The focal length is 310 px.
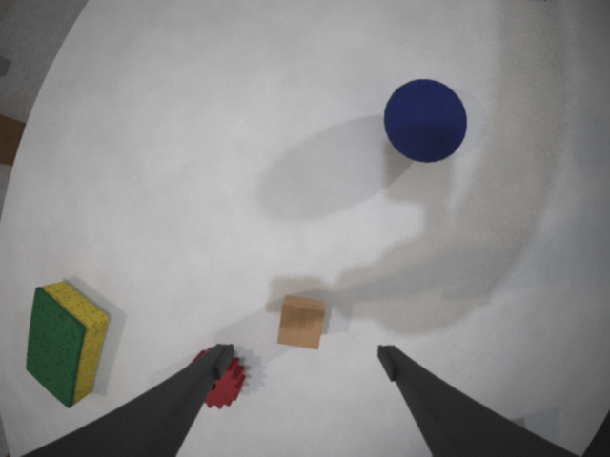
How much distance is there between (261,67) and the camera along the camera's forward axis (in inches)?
8.51

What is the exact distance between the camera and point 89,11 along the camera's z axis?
22.0 centimetres

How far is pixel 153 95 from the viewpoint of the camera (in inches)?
8.60

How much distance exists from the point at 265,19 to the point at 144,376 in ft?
1.055

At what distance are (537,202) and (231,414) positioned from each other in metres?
0.315

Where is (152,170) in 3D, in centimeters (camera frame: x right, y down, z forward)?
(-11.9, -4.5, 21.9)

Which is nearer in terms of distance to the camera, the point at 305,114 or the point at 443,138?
the point at 443,138

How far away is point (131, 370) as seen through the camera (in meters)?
0.221

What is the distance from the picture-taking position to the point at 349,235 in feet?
0.707

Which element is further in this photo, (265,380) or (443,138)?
(265,380)

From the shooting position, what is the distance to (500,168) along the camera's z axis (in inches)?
8.36

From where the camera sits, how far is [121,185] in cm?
21.9

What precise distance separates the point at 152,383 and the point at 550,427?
411 mm

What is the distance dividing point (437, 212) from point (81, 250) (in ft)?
0.973

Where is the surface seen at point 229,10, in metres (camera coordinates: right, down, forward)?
(-0.066, -0.190, 0.217)

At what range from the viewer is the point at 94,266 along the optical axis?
22.1cm
